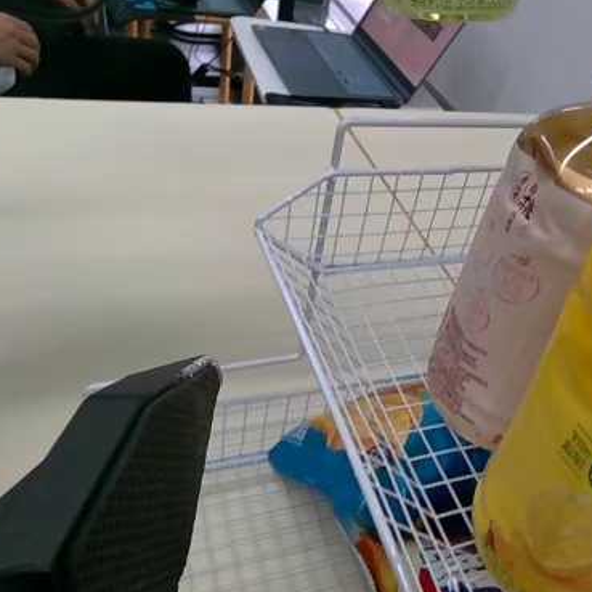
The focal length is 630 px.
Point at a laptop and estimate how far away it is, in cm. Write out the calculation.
Position in the image: (376, 64)
Opposite edges: (263, 49), (441, 54)
Size in the image = sqrt((441 - 263)**2 + (54 - 49)**2) = 178 px
Real size ~ 36.5 cm
Depth = focal length * real size / size in the image = 630 * 36.5 / 178 = 129.2 cm
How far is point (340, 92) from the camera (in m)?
1.19
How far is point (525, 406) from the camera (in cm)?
20.0
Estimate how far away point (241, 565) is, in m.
0.35
